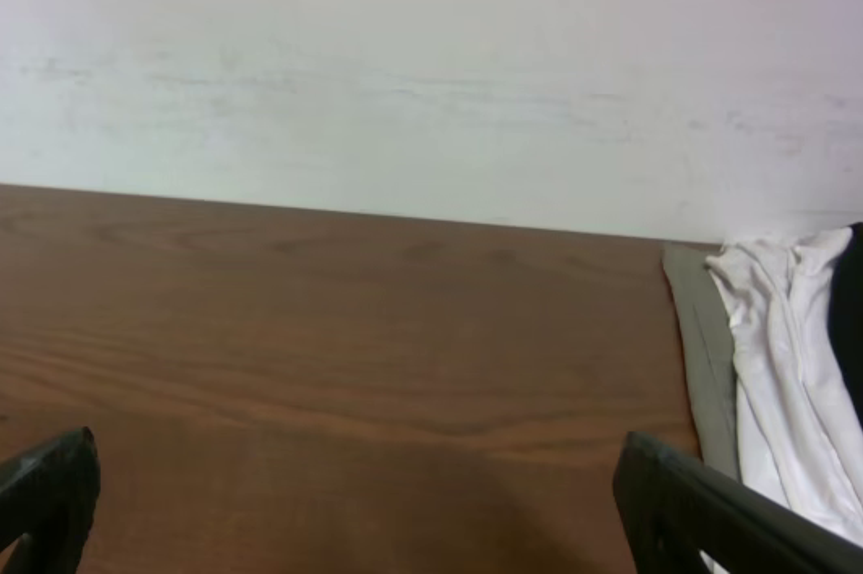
State the distance between the gripper fingertips and the white cloth at (x=805, y=459). A rough figure will do. Answer: 32 centimeters
